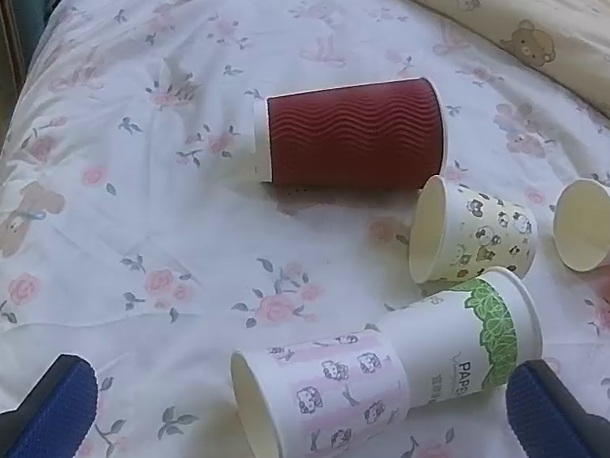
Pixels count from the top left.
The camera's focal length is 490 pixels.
If a cover slid in from the right edge of the image, would the white cup seen at (601, 224) be hidden before or after the red ribbed cup seen at (369, 135)? -> Before.
In the camera's view, should the gripper head left or right to get from the white cup seen at (601, 224) to the red ribbed cup seen at (369, 135)? -> Left.
If a loop walks image rows from top to bottom, which of the white cup seen at (601, 224) or the red ribbed cup seen at (369, 135) does it hit last? -> The white cup.
